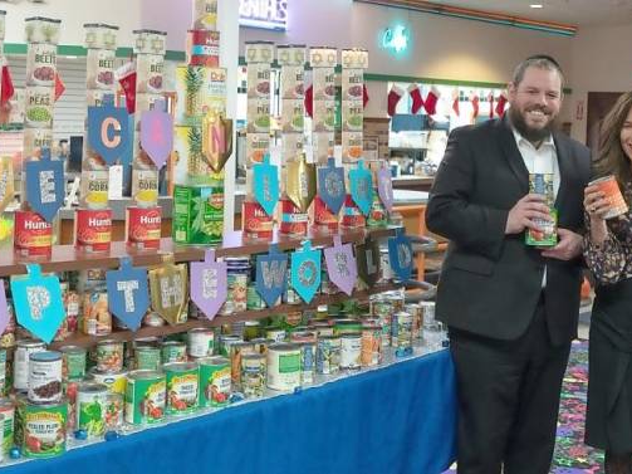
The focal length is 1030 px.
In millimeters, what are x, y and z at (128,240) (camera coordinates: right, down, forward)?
(-587, 12, 3227)

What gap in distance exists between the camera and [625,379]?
3.59 m

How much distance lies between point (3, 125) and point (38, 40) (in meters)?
0.26

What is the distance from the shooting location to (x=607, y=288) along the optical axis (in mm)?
3597

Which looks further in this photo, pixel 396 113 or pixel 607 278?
pixel 396 113

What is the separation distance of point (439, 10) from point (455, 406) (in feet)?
41.6

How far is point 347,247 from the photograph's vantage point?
391cm

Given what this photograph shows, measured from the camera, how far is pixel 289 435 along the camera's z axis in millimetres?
3308

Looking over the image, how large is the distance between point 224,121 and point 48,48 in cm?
64

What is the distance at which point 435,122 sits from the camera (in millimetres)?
16229

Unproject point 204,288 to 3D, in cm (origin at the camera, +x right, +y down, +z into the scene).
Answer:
(-36, 16, 329)

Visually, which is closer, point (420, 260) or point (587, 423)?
point (587, 423)

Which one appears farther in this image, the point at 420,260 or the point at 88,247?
the point at 420,260

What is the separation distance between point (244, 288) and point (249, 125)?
598mm

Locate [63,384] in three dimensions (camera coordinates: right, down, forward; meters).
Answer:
(-0.69, 0.40, 2.80)

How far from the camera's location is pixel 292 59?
147 inches

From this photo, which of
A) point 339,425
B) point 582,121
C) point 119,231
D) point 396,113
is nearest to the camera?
point 339,425

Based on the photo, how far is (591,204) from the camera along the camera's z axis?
3.35 meters

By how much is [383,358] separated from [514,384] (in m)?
0.48

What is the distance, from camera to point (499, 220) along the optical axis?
3516 millimetres

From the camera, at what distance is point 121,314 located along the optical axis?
3.04 m

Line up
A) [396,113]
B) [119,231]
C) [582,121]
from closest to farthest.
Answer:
[119,231]
[396,113]
[582,121]

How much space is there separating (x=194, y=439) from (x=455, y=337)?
129 cm
